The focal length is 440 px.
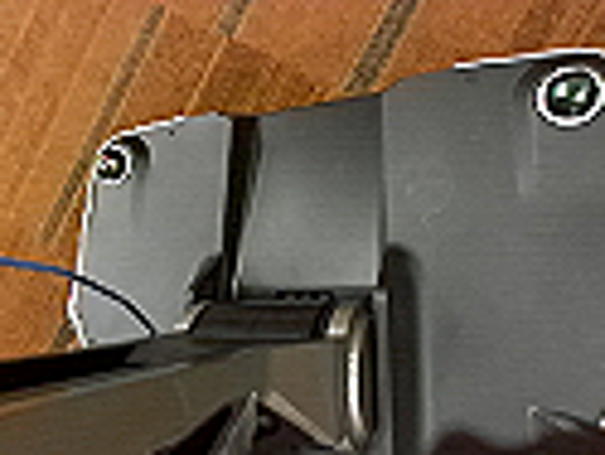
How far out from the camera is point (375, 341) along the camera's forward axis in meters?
0.37

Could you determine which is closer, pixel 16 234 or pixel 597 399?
pixel 597 399

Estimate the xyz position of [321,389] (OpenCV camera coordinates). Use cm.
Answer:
(1.4, 11.2, 30.2)

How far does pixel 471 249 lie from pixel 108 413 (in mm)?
325

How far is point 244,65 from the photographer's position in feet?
2.83

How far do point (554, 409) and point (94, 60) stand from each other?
112.1 centimetres

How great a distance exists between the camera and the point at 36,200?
1083 mm

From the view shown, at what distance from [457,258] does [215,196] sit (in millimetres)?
287

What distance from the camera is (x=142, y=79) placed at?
0.98 metres

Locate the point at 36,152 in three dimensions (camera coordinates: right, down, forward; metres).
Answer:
(-0.638, -0.181, 1.101)

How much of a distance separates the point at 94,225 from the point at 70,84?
64.4cm

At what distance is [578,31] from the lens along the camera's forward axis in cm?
61.1

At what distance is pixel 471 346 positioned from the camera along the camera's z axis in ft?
1.24

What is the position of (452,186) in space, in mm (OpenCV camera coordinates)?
(144, -40, 412)

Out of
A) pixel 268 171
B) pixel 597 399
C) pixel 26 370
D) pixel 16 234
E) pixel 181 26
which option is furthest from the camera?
pixel 16 234

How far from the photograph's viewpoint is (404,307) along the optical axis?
391mm

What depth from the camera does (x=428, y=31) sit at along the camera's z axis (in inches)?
28.22

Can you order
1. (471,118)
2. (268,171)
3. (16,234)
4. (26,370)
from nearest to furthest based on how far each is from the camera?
(26,370), (471,118), (268,171), (16,234)

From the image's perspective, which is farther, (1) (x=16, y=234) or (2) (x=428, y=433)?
(1) (x=16, y=234)

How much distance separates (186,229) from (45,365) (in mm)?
285

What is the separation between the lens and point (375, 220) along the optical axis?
1.539 feet

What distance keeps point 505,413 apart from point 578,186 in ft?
0.68
